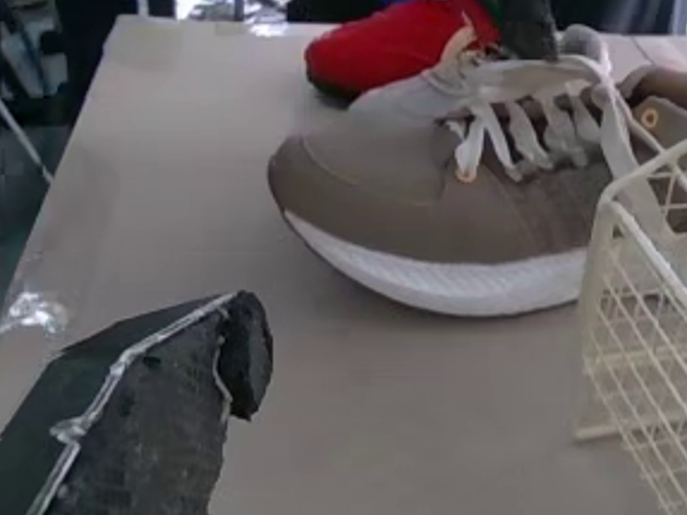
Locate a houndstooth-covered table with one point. Not in this picture.
